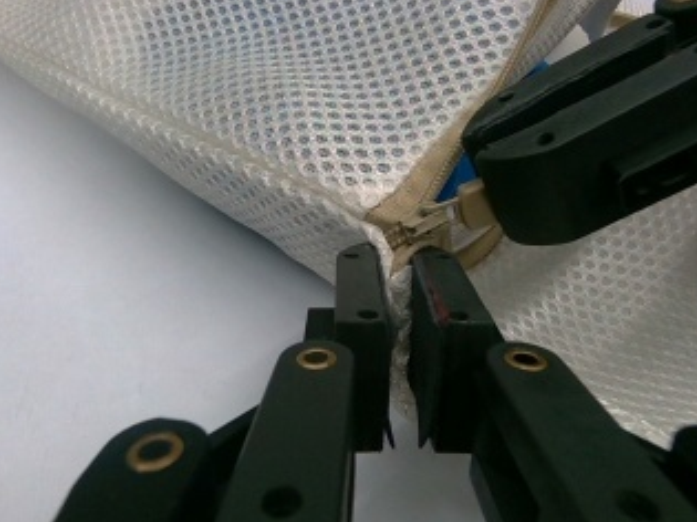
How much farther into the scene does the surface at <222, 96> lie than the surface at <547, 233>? 36 mm.
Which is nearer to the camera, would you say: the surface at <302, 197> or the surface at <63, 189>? The surface at <302, 197>.
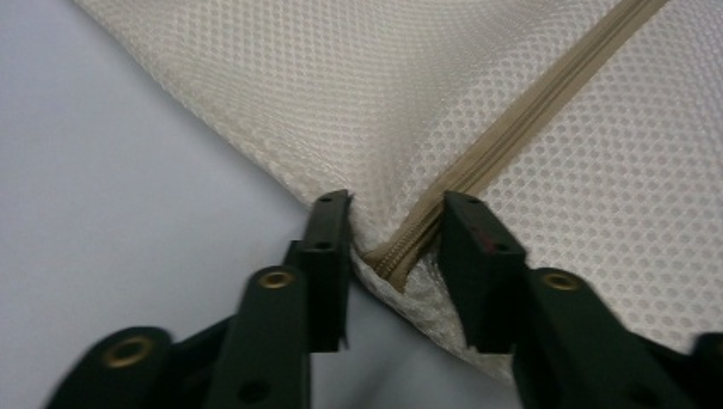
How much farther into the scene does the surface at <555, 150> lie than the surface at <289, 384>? 64 mm.
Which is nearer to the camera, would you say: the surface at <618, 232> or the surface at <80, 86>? The surface at <618, 232>.
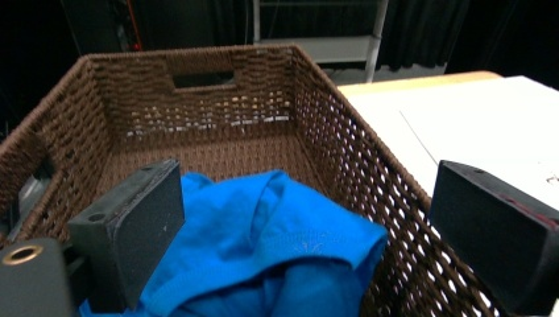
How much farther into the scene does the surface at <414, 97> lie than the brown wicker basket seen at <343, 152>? 257 mm.
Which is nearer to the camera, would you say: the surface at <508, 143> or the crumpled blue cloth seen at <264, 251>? The crumpled blue cloth seen at <264, 251>.
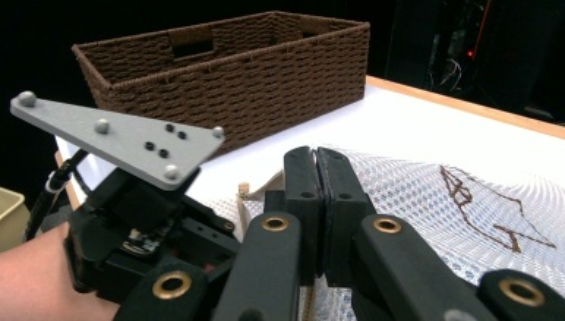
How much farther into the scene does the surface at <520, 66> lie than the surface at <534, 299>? 1305 mm.
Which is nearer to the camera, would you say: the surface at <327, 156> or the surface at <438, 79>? The surface at <327, 156>.
